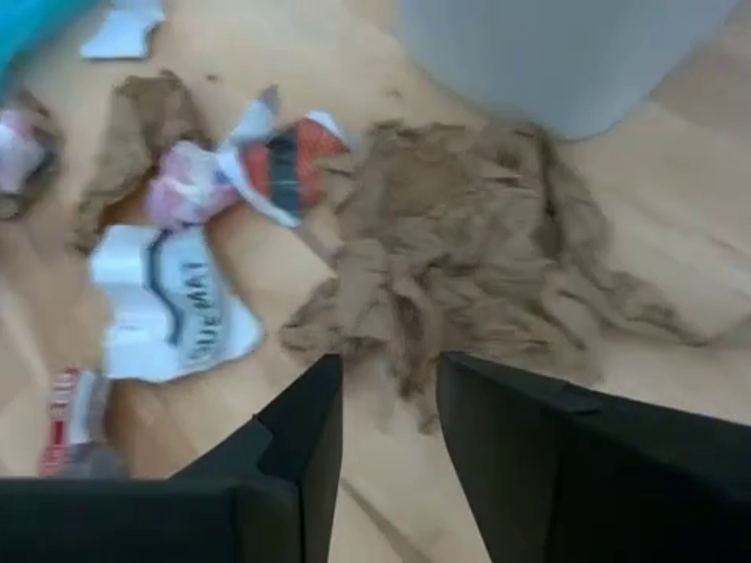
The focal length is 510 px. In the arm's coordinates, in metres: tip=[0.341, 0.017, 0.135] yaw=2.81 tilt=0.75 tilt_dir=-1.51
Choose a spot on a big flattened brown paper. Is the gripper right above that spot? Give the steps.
Big flattened brown paper: at (496, 257)
Spot straight below the gripper: (466, 418)
Error right in the picture ≈ 0.021 m
Error up in the picture ≈ 0.069 m
Picture right, in the arm's axes = (cos(yaw), sin(yaw)) = (cos(2.81), sin(2.81)) = (-0.946, 0.326)
Picture up, in the arm's axes = (-sin(yaw), cos(yaw)) = (-0.326, -0.946)
Move = error right · picture right + error up · picture up = 0.021 · (-0.946, 0.326) + 0.069 · (-0.326, -0.946) = (-0.042, -0.058) m
Goal = tip + move = (0.341, 0.017) + (-0.042, -0.058) = (0.299, -0.041) m
Length of the move = √((-0.042)² + (-0.058)²) = 0.072 m
Lined up (within 0.02 m)? 0.072 ≥ 0.02, so no
